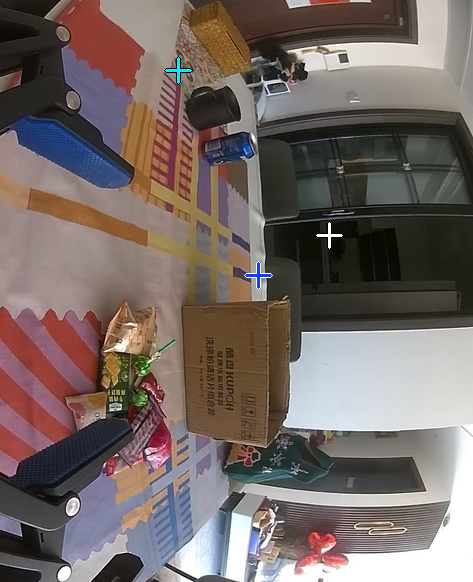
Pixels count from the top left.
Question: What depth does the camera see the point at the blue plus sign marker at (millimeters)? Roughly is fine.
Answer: 879 mm

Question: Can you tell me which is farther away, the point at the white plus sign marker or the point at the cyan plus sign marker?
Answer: The point at the white plus sign marker

